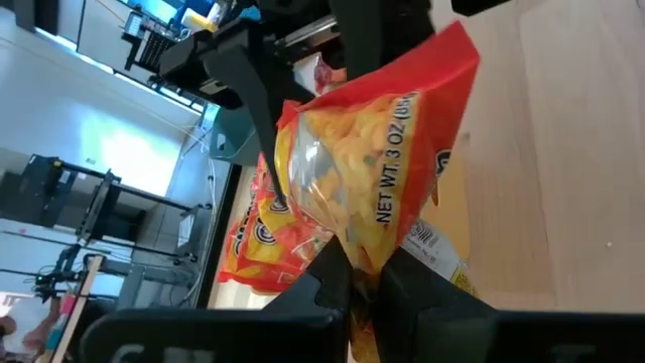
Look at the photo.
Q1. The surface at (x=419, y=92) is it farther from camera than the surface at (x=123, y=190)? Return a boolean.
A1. False

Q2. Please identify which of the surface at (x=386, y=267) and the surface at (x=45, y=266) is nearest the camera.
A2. The closer one is the surface at (x=386, y=267).

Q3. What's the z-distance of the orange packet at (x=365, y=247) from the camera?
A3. Somewhere near 3.2 inches.

